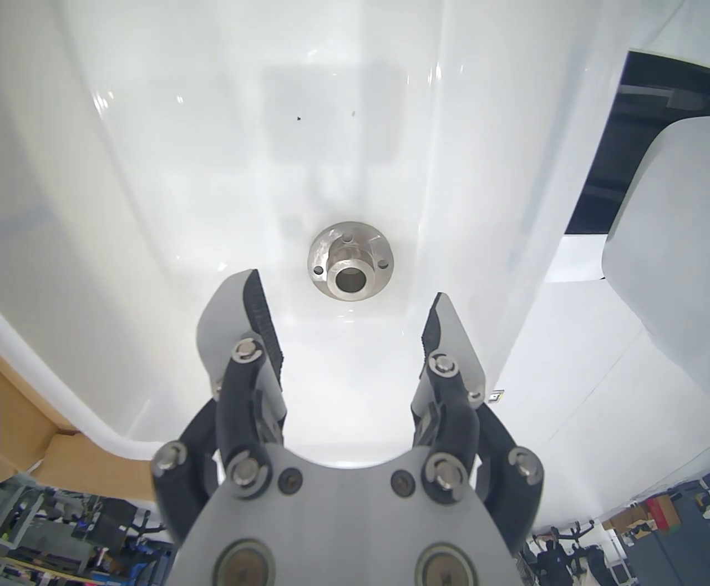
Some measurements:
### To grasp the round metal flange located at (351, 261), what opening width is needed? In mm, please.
Roughly 55 millimeters.

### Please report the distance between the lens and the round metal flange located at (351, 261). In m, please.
That's 0.154 meters.

